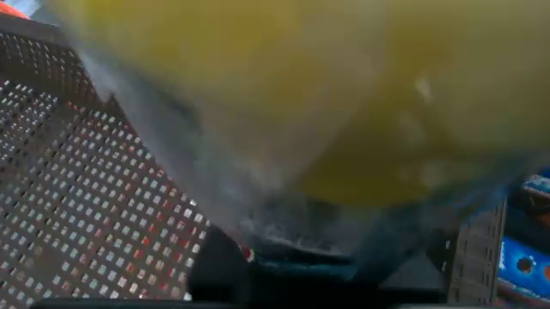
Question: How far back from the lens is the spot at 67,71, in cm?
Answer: The spot at 67,71 sits about 29.9 cm away.

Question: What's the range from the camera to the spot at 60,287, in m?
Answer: 0.245 m or so.

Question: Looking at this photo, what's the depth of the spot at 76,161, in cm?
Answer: Depth: 29.0 cm.

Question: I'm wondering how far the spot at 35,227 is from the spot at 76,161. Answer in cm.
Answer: It comes to 7.0 cm.

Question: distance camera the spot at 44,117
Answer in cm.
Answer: I'd estimate 31.9 cm.

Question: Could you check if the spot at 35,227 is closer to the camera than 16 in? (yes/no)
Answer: Yes.

